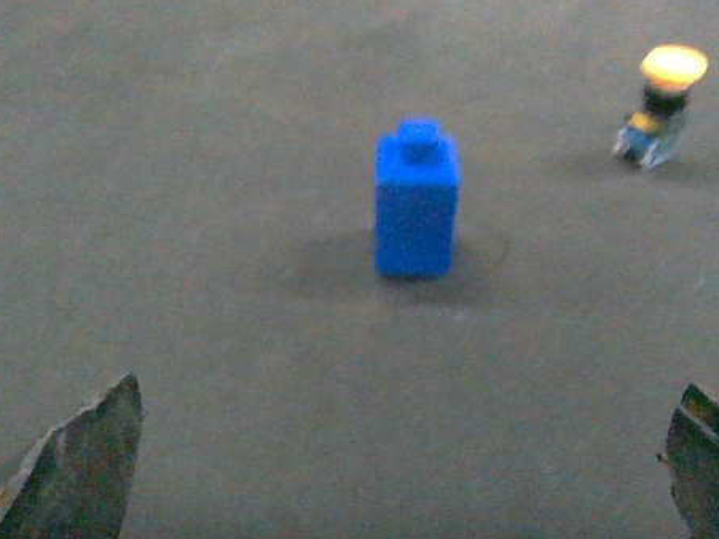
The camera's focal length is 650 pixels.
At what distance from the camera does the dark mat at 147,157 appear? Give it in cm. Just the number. 49.3
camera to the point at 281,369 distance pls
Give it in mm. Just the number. 341
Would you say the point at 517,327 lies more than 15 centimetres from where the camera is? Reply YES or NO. YES
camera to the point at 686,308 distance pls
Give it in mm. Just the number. 370
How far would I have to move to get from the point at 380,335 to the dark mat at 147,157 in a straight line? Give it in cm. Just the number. 25.4
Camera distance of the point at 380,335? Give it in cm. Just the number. 35.8
